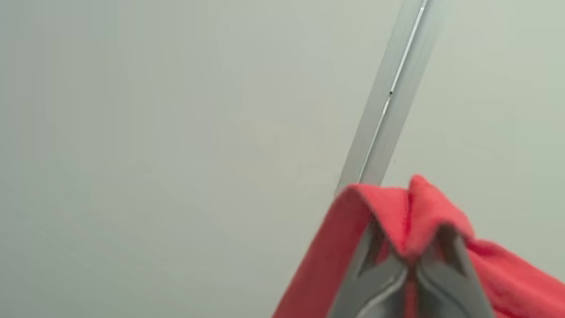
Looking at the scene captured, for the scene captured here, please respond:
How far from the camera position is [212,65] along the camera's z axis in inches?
28.39

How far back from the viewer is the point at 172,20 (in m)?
0.705

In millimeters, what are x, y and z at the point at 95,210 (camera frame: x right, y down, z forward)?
(-262, 75, 739)

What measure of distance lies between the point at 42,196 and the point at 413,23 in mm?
595

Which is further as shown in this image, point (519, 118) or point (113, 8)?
point (519, 118)

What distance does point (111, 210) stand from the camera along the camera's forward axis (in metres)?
0.738

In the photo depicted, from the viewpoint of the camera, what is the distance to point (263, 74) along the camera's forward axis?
2.378ft

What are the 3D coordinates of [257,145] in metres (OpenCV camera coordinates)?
(-0.035, -0.020, 0.736)

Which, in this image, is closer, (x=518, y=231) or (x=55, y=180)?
(x=55, y=180)

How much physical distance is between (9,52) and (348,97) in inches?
17.90

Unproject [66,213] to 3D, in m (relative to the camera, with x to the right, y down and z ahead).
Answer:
(-0.299, 0.079, 0.738)

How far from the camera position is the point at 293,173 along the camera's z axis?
74.6 centimetres

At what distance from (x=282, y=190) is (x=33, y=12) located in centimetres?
40.0

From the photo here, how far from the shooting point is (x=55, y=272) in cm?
75.1

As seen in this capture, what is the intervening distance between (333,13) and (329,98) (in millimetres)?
126

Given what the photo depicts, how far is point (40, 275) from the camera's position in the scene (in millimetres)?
748

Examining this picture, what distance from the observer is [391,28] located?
28.21 inches

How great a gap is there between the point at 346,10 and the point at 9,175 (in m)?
0.525

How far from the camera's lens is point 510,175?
796mm

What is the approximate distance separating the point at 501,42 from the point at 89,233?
2.355 ft
